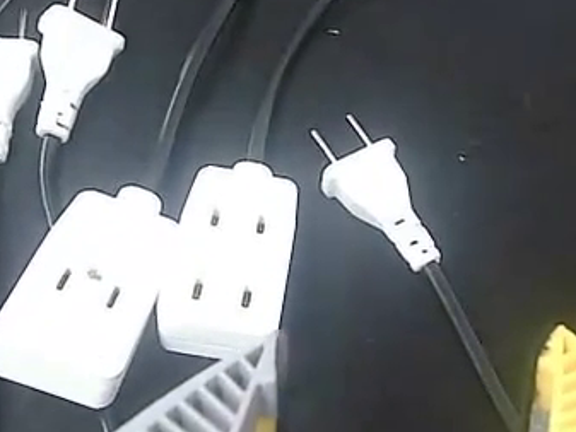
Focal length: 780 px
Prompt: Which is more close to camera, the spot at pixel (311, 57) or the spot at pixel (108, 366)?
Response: the spot at pixel (108, 366)

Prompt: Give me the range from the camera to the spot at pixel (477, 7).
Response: 279 mm

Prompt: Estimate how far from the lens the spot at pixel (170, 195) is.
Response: 231 mm

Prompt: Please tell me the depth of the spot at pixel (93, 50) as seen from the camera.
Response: 245 mm

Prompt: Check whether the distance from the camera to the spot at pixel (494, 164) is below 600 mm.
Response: yes

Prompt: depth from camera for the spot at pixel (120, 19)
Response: 267 mm

